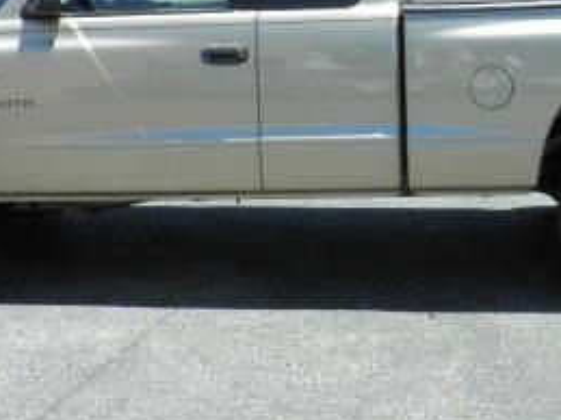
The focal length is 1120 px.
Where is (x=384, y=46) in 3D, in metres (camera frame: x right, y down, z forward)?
(0.48, -0.76, 5.13)

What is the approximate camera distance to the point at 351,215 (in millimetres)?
7289

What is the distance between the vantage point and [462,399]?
427 centimetres

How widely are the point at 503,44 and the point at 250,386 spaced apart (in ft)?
6.34

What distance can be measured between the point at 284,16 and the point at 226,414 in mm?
1949

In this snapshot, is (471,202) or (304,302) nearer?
(304,302)

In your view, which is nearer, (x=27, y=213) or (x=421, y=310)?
(x=421, y=310)

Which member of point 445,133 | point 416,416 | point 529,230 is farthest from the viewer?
point 529,230

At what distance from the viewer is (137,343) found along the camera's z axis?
16.5ft

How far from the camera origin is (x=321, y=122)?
5.27m

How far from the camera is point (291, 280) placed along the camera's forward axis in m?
5.88

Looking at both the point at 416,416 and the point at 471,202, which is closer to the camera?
the point at 416,416

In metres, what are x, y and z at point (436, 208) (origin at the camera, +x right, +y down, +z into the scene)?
(1.04, -0.01, 7.43)

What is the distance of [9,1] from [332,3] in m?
1.58

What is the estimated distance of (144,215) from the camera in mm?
7493

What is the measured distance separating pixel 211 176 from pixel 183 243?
1.37 metres

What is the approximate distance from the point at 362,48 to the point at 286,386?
1.63 m

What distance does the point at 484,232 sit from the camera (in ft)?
22.2

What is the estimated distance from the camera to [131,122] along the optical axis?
212 inches

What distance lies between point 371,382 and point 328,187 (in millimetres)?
1209

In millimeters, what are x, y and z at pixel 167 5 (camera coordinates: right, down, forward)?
(-545, -992, 5387)

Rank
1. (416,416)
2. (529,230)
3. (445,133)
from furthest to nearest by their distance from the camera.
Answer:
(529,230), (445,133), (416,416)

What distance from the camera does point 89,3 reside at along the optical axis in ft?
17.7
